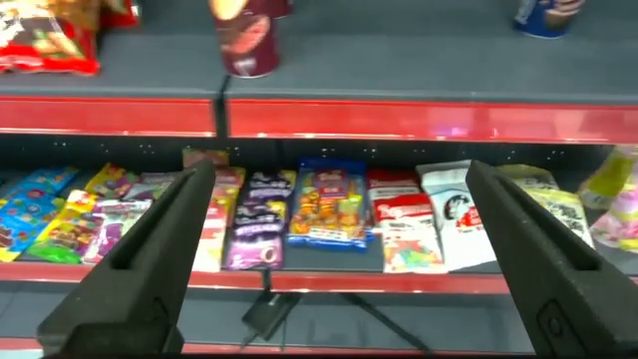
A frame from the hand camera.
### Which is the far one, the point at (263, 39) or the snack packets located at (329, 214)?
snack packets located at (329, 214)

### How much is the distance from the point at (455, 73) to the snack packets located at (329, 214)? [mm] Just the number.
407

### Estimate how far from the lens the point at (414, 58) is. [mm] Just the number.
388

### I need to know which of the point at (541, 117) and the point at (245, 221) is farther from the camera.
point at (245, 221)

